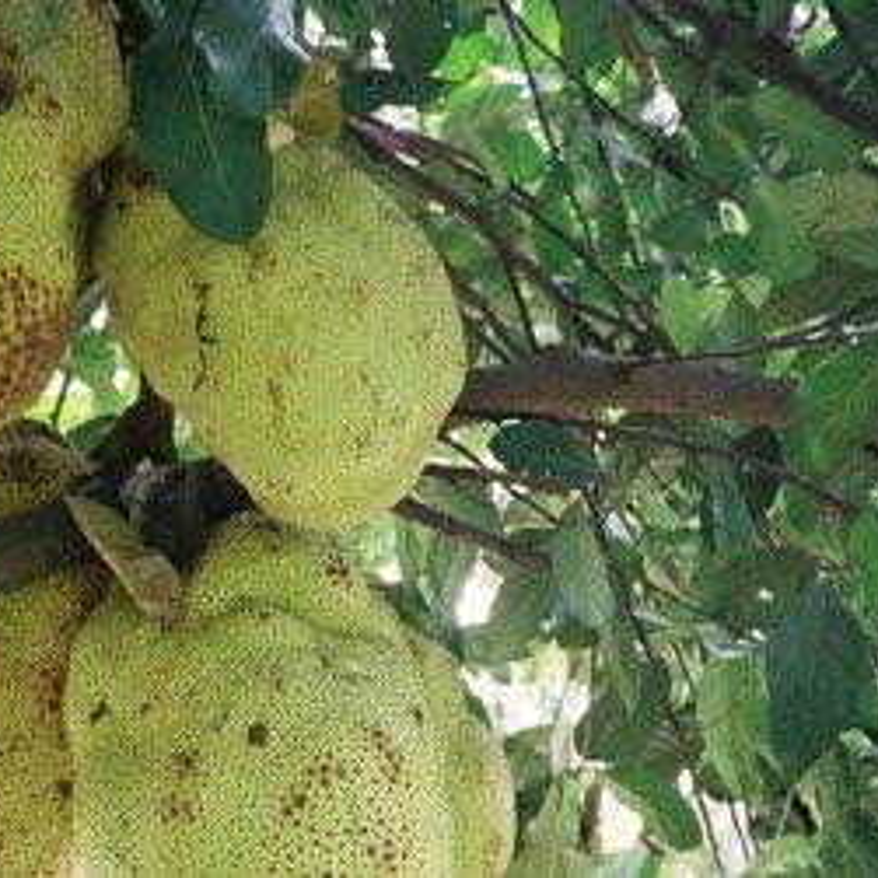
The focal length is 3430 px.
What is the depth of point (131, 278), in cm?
268.9
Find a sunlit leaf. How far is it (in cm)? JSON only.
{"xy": [201, 141], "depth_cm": 238.2}
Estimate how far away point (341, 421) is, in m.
2.624
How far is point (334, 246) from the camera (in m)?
2.645
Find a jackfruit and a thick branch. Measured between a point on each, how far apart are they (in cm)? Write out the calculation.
Jackfruit: pixel (292, 334), depth ≈ 261.9 cm
Thick branch: pixel (673, 393), depth ≈ 264.5 cm
Offset in the image plane ≈ 29.8 cm
Depth offset = 264.5 − 261.9 = 2.6 cm
Total distance = √(offset in the image plane² + depth offset²) = √(29.8² + 2.6²) = 29.9 cm
